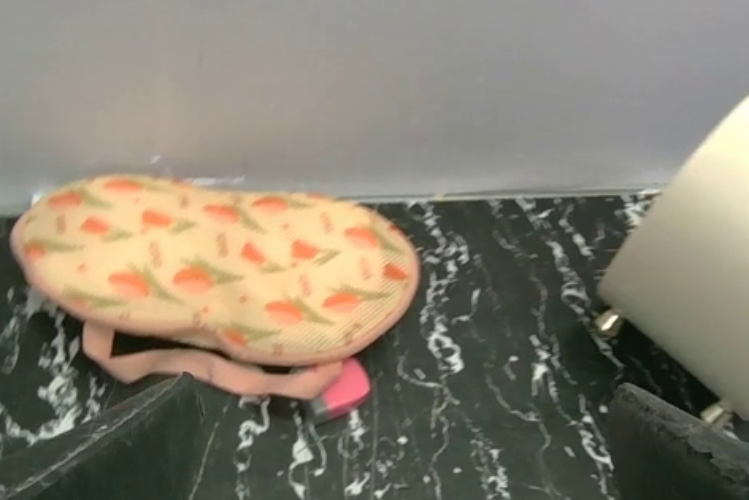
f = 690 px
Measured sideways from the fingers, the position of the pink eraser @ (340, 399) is 5 cm left.
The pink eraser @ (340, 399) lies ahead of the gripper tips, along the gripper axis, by 20 cm.
